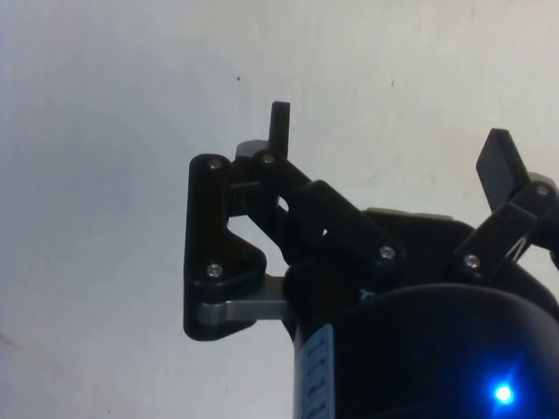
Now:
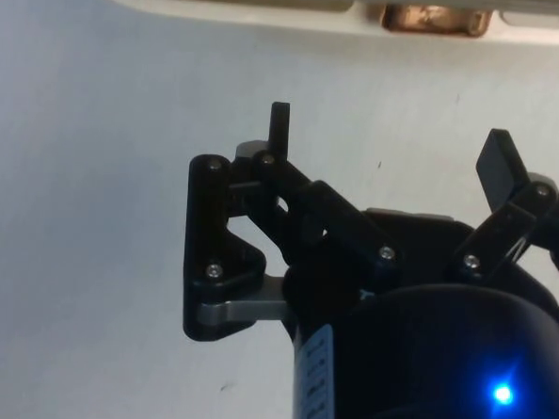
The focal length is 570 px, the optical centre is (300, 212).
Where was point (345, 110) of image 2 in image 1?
[361, 26]
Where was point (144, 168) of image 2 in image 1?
[162, 83]
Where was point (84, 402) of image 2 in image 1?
[105, 313]
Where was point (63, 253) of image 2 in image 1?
[85, 168]
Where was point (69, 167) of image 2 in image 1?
[89, 80]
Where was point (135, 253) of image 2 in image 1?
[153, 169]
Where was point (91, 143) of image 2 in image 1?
[111, 57]
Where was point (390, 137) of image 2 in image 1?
[404, 55]
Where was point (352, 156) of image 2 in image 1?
[366, 74]
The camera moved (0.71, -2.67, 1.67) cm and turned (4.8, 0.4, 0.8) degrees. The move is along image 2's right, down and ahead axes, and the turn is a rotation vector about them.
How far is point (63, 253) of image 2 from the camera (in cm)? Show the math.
In image 1: (85, 168)
Lens distortion: small
With the camera's turn undone = (85, 168) rotated by (-4.8, -0.4, -0.8) degrees = (81, 219)
Shift in y = 219 - 253 = -34 px
Pixels from centre = 219 - 212 = 7 px
Depth = (focal length · move down - pixels from centre · move ahead) / shift = (570 · (-2.67) - 7 · 1.67) / (-34) = (-1521.9 - 11.69) / (-34) = -1533.59 / (-34) = 45.1 cm
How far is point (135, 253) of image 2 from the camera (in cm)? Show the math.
In image 1: (153, 169)
Lens distortion: small
With the camera's turn undone = (153, 169) rotated by (-4.8, -0.4, -0.8) degrees = (149, 219)
Shift in y = 219 - 253 = -34 px
Pixels from centre = 219 - 212 = 7 px
Depth = (focal length · move down - pixels from centre · move ahead) / shift = (570 · (-2.67) - 7 · 1.67) / (-34) = (-1521.9 - 11.69) / (-34) = -1533.59 / (-34) = 45.1 cm
